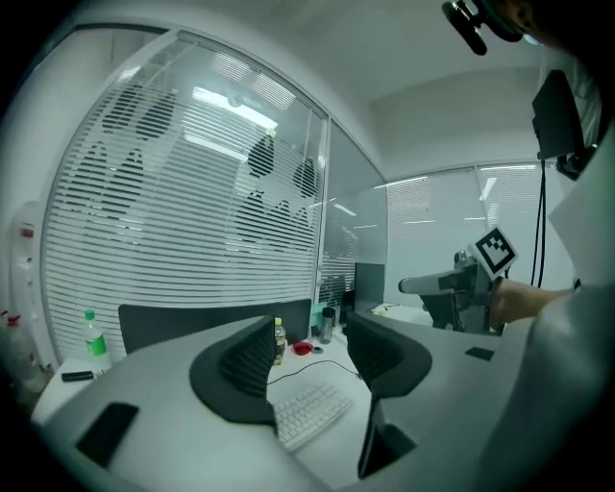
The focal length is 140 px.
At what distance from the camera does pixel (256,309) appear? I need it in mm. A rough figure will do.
~530 mm.
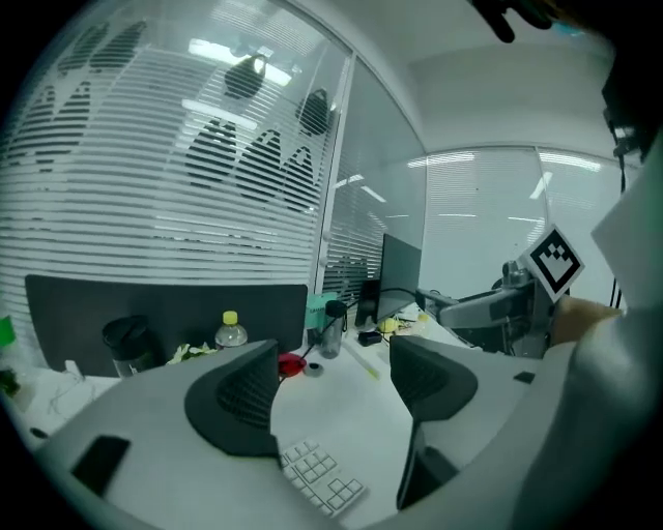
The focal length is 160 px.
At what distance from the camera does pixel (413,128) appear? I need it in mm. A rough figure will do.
~1064 mm.
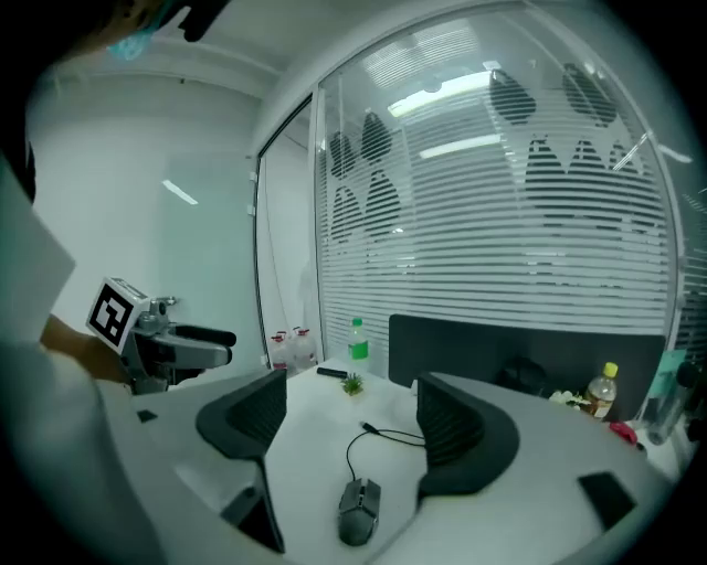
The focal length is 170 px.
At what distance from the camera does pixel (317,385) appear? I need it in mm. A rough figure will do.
~515 mm.
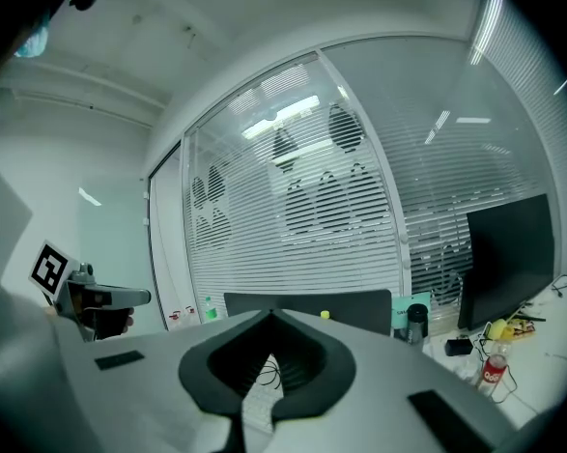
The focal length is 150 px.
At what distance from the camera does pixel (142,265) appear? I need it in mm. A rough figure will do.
~1176 mm.
